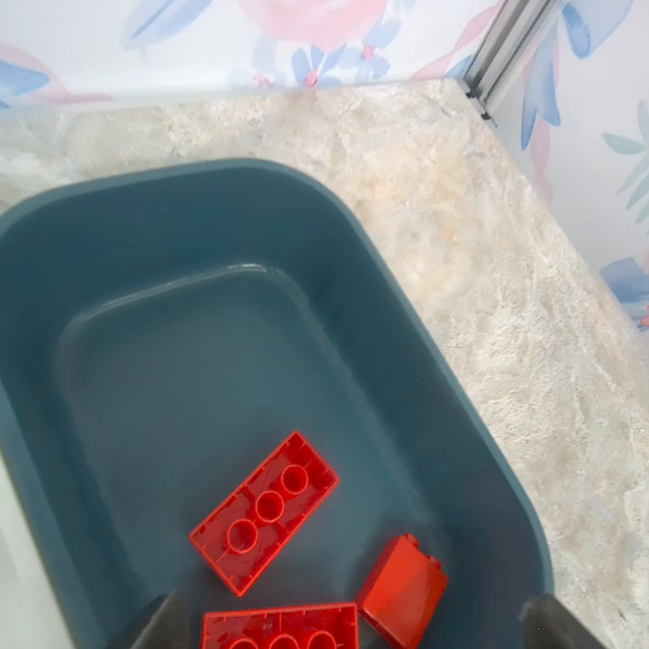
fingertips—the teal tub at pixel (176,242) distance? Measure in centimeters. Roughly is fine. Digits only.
19

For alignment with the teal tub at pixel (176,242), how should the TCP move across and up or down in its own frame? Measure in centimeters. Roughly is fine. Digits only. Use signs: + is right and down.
(-9, -4)

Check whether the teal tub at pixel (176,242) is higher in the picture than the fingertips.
yes

